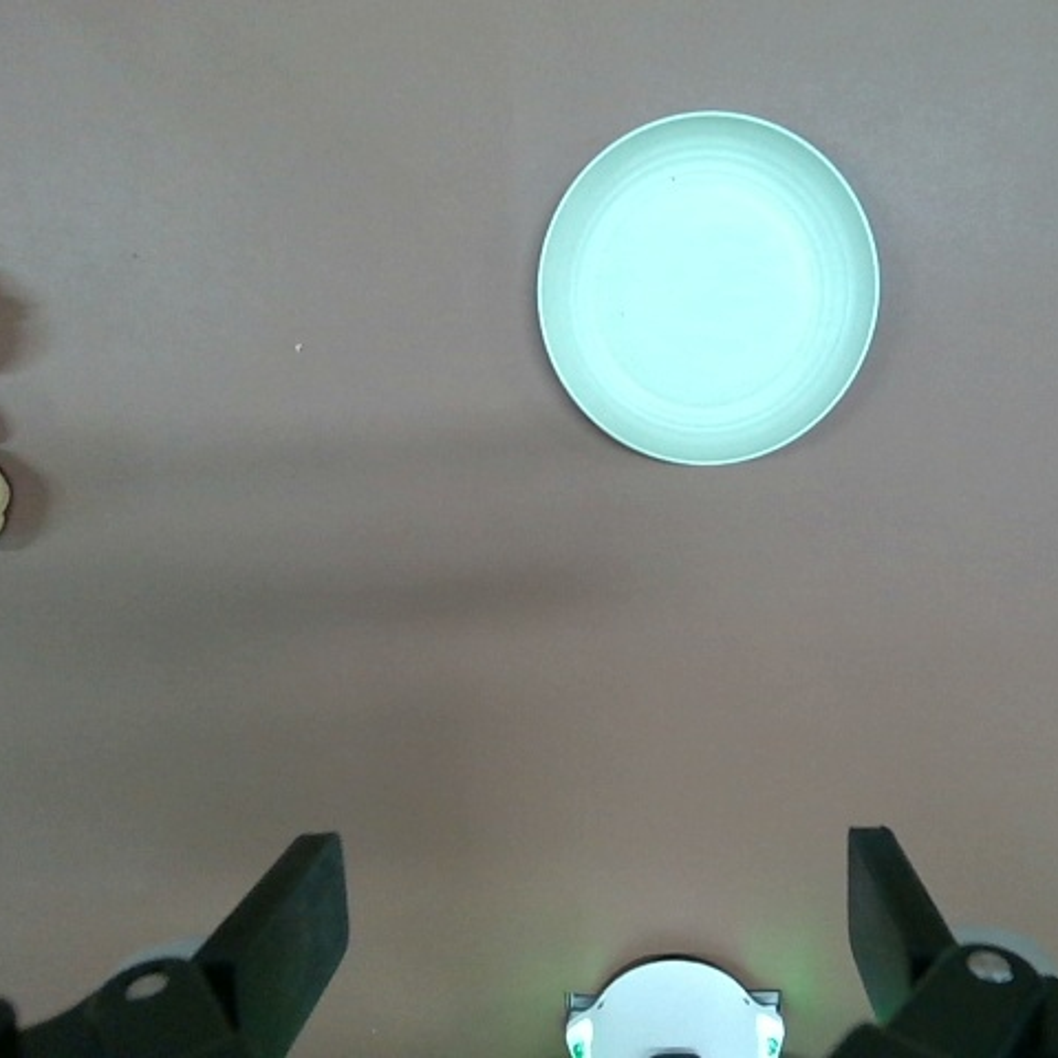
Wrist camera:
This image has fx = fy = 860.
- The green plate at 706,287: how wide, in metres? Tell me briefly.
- Probably around 0.228 m.
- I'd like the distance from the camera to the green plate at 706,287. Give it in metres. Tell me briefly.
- Close to 0.580 m.
